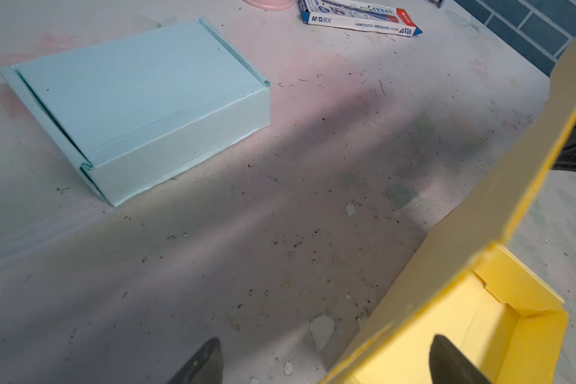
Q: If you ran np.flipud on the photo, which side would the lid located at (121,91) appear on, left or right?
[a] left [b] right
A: a
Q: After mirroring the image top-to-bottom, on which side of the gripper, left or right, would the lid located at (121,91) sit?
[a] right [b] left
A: b
